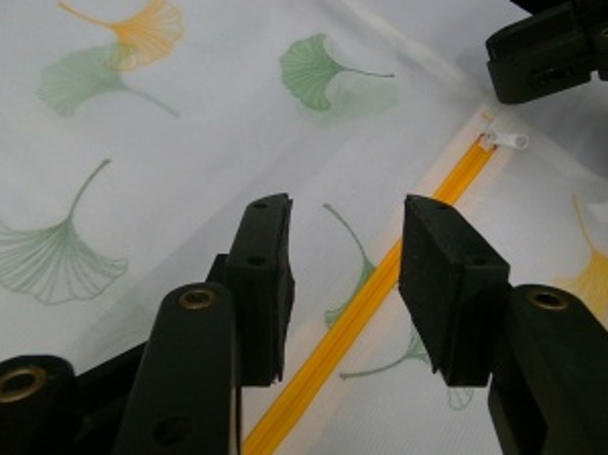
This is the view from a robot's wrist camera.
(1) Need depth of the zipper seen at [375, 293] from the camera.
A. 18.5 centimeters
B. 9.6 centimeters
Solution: A.
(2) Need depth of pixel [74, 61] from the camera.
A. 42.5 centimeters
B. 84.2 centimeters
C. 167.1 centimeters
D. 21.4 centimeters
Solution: D.
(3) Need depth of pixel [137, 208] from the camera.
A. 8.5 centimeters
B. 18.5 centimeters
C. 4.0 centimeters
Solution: B.
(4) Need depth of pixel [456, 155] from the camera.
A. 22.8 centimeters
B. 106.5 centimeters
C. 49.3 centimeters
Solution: A.
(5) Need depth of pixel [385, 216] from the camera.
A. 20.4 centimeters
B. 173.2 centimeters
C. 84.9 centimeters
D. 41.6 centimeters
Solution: A.
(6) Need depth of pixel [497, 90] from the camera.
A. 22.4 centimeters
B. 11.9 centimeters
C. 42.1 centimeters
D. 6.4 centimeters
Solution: A.
